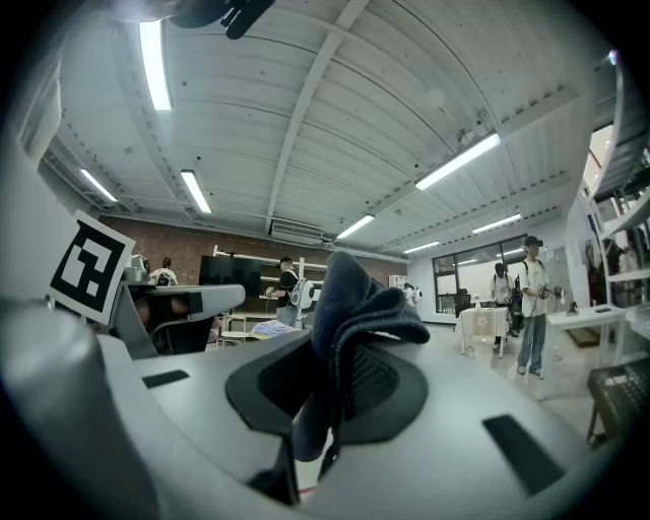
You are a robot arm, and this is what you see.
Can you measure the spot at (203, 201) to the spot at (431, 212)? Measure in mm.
About 4588 millimeters.
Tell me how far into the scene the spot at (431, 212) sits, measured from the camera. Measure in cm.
About 301.4 centimeters.
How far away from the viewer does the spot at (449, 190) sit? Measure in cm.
About 222.4 centimeters.
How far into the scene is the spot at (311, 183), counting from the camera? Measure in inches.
About 94.5 inches.
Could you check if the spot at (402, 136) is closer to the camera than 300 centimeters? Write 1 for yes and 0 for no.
1
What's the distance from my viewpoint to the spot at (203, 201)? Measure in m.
About 2.180 meters.
